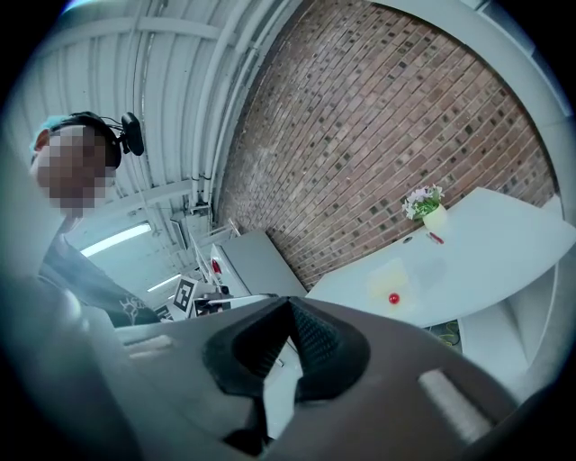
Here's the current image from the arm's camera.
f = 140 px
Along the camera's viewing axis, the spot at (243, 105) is 1111 millimetres out.
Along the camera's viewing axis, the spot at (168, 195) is 1604 millimetres out.
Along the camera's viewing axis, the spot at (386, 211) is 685 millimetres out.
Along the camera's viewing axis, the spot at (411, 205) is 493 millimetres out.
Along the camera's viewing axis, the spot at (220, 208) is 2295 millimetres out.
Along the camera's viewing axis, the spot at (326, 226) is 1002 millimetres out.
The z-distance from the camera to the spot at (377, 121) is 538 millimetres.
